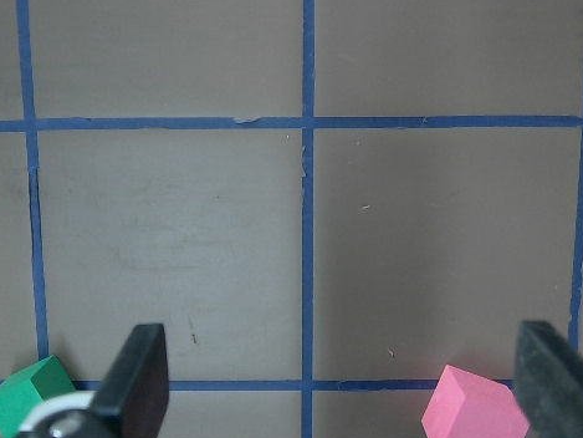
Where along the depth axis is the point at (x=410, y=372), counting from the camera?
52.7 centimeters
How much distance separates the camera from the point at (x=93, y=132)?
49.3 centimeters
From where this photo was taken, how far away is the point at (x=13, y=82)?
48.6 centimeters
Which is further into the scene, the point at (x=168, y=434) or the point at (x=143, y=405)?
the point at (x=168, y=434)
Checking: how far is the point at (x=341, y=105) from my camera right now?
48.5 centimeters
